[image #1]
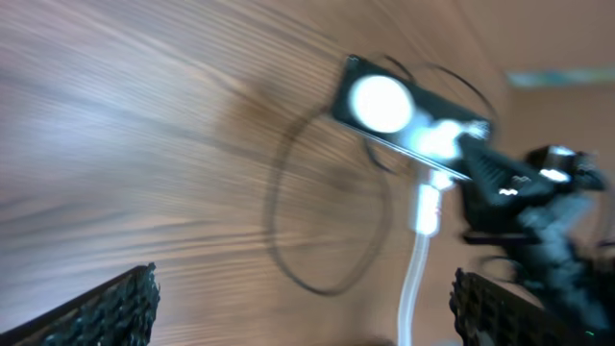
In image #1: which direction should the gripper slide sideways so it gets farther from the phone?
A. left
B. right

A.

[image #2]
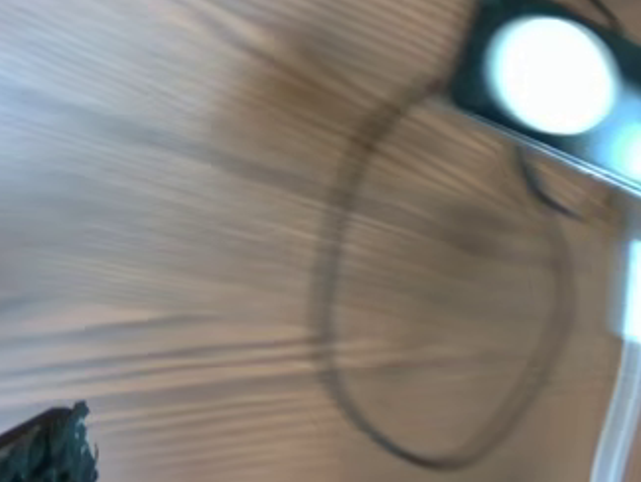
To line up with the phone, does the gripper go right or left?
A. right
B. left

A.

